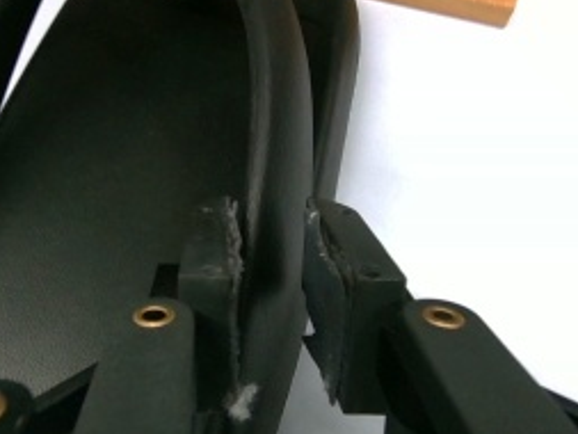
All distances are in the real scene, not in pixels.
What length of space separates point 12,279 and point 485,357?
0.124m

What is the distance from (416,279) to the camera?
0.494 feet

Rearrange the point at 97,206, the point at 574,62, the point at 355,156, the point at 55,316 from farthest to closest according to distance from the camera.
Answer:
the point at 574,62, the point at 355,156, the point at 97,206, the point at 55,316

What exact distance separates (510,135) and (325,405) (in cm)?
11.4

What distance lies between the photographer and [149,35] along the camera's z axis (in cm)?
17.9

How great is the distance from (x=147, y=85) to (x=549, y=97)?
146mm

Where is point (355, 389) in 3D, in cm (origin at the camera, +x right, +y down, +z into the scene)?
(1.0, 2.6, 7.7)

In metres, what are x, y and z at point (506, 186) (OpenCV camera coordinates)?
(0.069, -0.010, 0.171)

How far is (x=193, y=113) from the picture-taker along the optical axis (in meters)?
0.165

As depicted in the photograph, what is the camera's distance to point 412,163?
174 millimetres

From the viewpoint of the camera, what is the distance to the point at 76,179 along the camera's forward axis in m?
0.155

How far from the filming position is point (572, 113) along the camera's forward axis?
189 millimetres

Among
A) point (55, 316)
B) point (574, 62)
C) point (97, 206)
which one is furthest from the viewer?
point (574, 62)

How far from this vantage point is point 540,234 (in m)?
0.161

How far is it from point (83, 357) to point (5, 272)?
3.9cm

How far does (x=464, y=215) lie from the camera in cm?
16.4

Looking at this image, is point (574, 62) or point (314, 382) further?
point (574, 62)

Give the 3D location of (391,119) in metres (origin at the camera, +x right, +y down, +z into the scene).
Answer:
(0.036, -0.035, 0.184)

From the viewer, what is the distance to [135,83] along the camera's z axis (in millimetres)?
170

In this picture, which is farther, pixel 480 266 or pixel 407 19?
pixel 407 19

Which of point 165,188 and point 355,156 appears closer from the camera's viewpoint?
point 165,188

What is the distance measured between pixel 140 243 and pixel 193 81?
0.063 metres

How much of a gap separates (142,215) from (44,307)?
3.8cm
